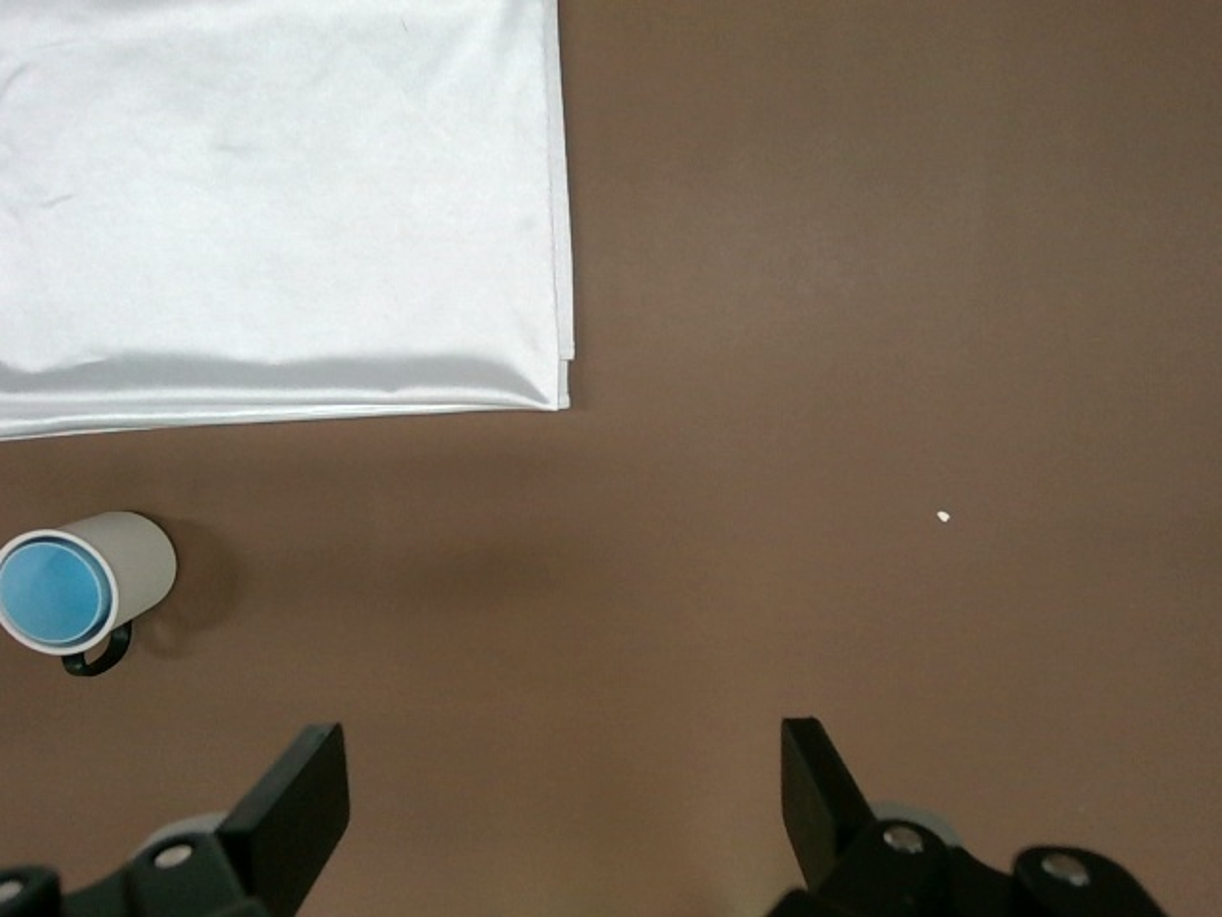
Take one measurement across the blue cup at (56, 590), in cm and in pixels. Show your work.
Physical span ≈ 7.8 cm
Edge pixels: (56, 539), (56, 646)
Apparent span = 646 - 539 = 107 px
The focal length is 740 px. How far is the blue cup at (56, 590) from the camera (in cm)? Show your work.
Depth = focal length * physical span / apparent span = 740 * 7.8 / 107 = 53.9 cm
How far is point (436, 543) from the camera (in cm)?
60.8
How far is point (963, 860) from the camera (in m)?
0.104
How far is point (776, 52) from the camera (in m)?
0.554
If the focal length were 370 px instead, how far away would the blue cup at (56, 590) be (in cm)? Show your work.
Depth = focal length * physical span / apparent span = 370 * 7.8 / 107 = 27.0 cm
